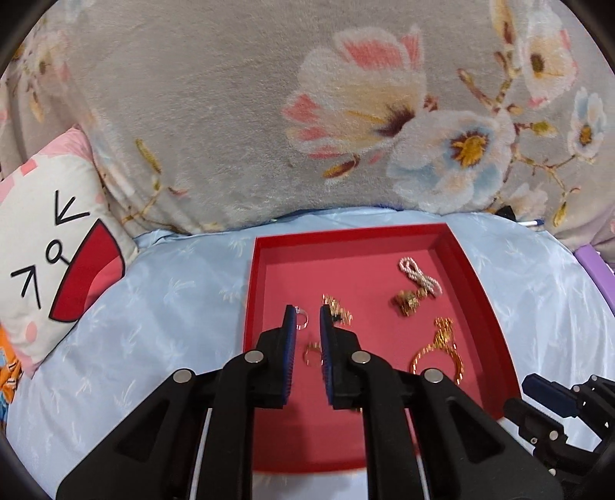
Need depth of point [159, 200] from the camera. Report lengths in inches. About 13.8 inches.
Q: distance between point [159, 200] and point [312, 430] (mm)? About 408 millimeters.
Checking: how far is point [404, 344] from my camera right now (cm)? About 21.7 centimeters.
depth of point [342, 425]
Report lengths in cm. About 16.8 centimeters.
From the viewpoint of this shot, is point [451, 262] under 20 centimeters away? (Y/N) N.
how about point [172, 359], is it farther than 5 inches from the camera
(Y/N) Y.
